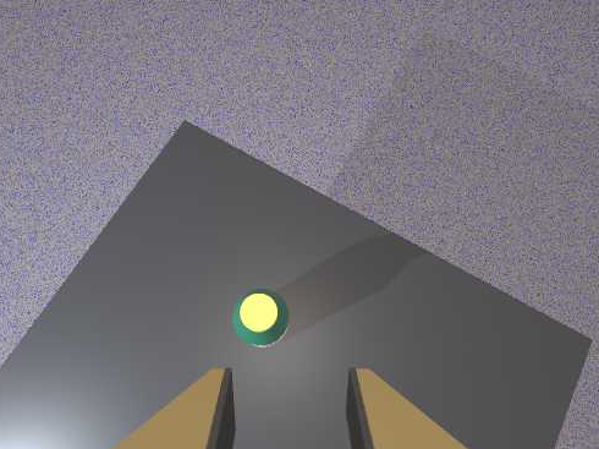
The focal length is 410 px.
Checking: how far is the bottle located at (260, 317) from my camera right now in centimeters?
32
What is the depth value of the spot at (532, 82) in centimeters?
136
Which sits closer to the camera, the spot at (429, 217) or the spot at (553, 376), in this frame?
spot at (553, 376)
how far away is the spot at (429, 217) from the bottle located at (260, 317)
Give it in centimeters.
97
